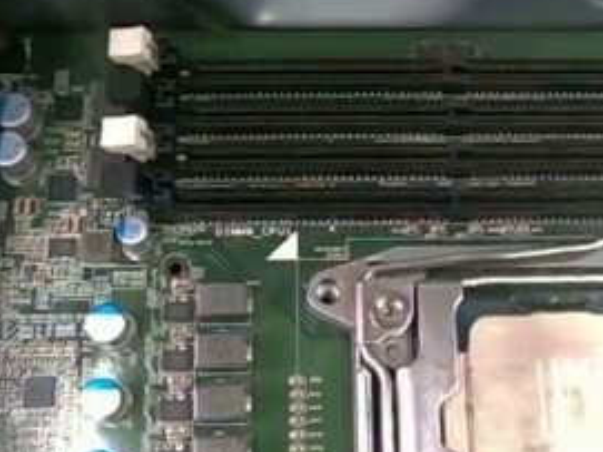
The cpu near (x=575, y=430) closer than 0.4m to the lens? Yes.
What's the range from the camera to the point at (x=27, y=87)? I'd say 0.204m.
